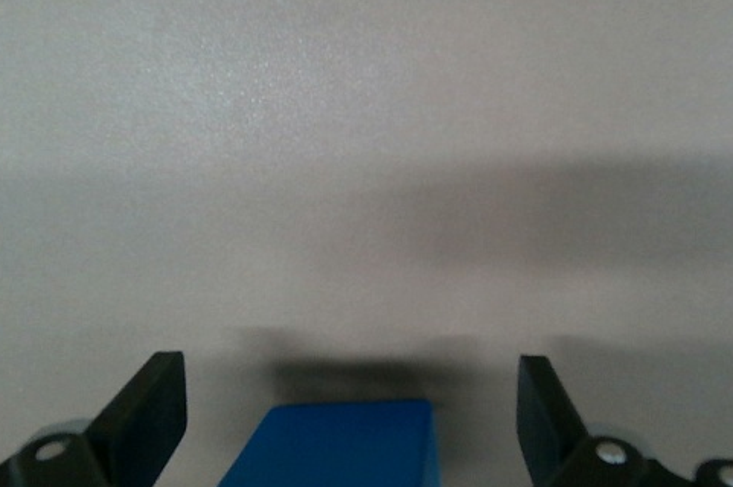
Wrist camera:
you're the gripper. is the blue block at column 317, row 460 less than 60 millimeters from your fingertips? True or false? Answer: True.
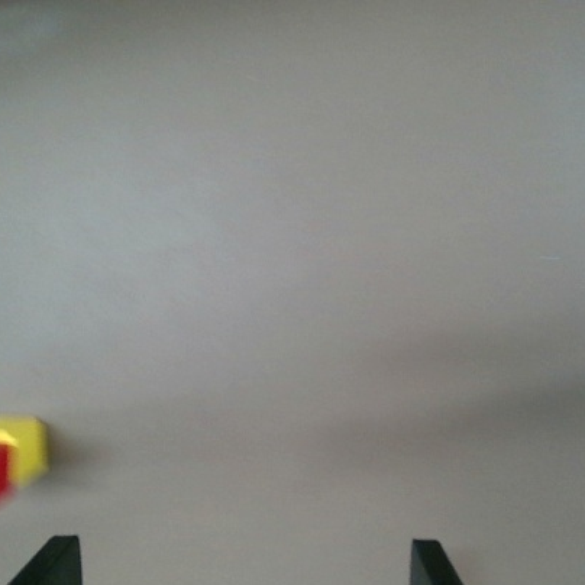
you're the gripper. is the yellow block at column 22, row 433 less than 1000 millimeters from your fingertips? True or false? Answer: True.
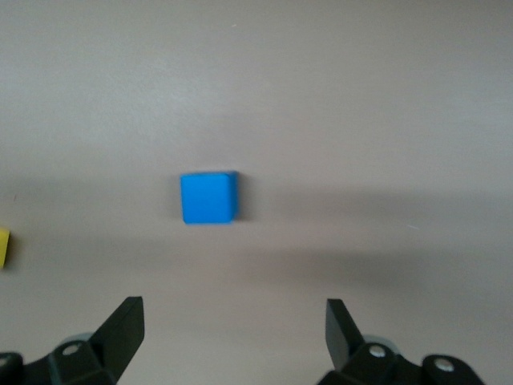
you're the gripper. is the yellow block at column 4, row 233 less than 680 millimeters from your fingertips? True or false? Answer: True.
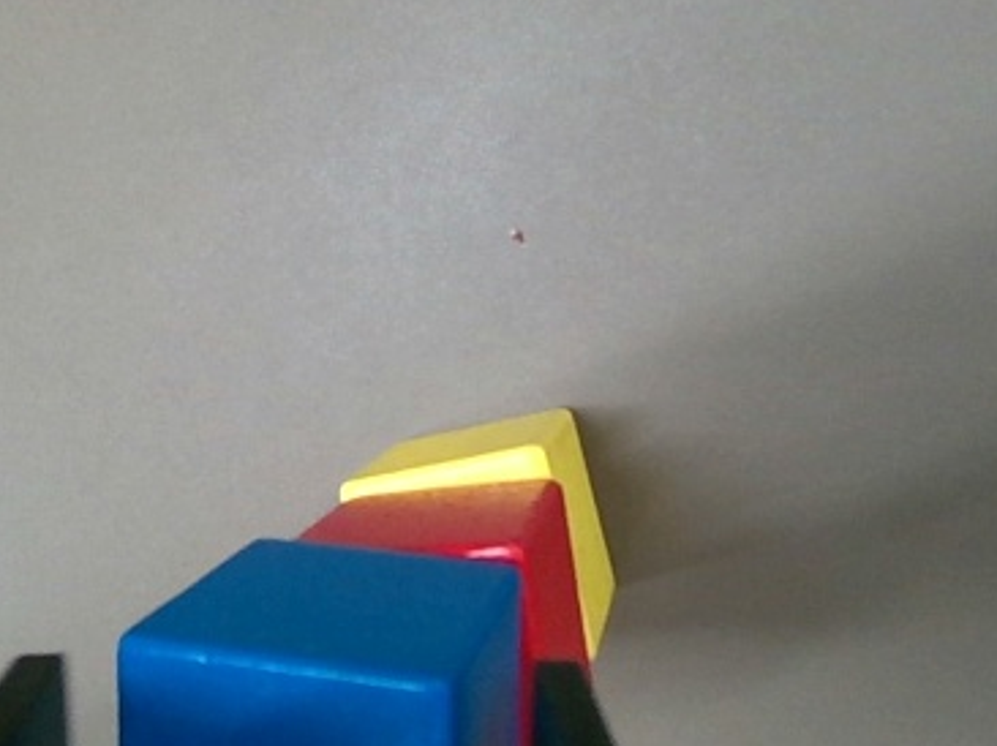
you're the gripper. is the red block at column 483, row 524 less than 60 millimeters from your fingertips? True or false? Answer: True.
